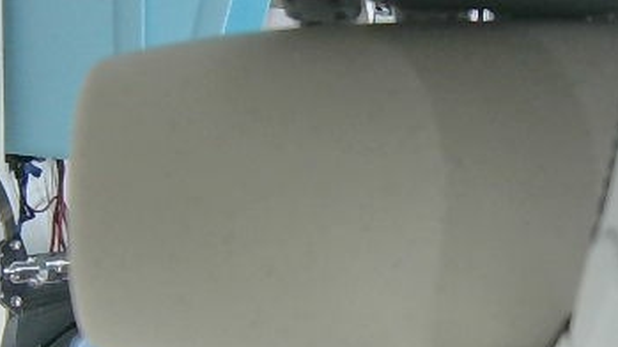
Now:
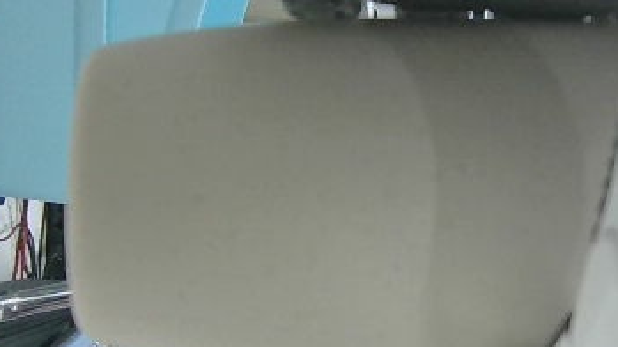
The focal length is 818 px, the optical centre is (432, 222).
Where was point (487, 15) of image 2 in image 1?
moved
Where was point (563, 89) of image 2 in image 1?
moved
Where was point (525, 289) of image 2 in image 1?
moved
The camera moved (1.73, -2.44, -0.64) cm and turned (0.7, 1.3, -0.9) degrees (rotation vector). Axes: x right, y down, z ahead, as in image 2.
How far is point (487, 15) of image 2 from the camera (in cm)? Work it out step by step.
Match in image 1: it moved, so can't triangulate
Estimated depth ~ 11.0 cm
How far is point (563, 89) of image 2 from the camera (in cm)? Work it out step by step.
Match in image 1: it moved, so can't triangulate
Estimated depth ~ 10.3 cm
